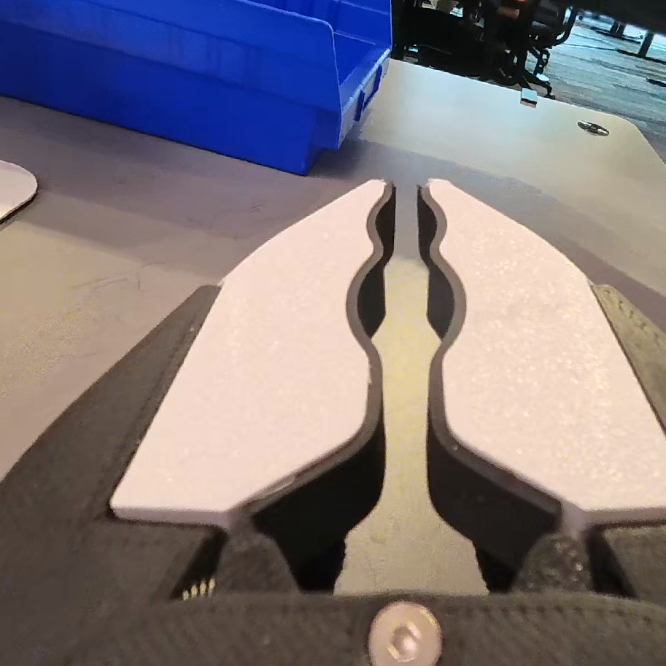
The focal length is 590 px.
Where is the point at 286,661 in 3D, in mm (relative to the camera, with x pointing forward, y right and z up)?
(54, -3, -26)

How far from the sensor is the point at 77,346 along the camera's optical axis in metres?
0.24

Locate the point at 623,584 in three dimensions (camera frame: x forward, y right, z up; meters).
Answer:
(0.059, 0.029, -0.024)

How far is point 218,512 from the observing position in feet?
0.23

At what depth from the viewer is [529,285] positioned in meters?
0.09

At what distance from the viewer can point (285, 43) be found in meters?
0.31

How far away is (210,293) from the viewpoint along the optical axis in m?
0.10

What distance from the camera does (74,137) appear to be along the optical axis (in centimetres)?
36.6

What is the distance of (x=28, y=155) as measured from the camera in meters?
0.34

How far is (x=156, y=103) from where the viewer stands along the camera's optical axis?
36.4 centimetres

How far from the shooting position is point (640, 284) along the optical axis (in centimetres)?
34.4
